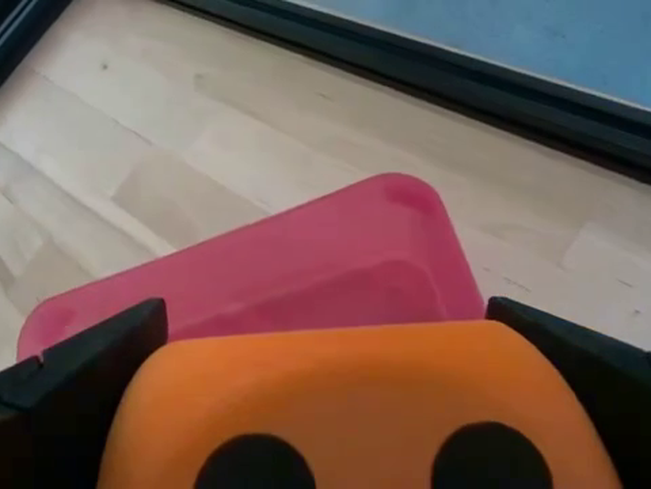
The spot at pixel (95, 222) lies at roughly 28 centimeters from the camera.
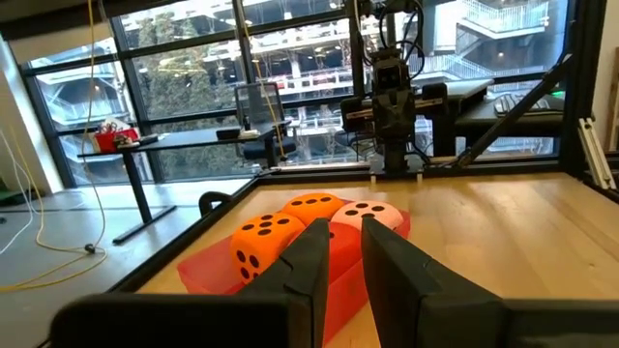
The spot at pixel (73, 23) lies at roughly 339 centimeters from the camera.
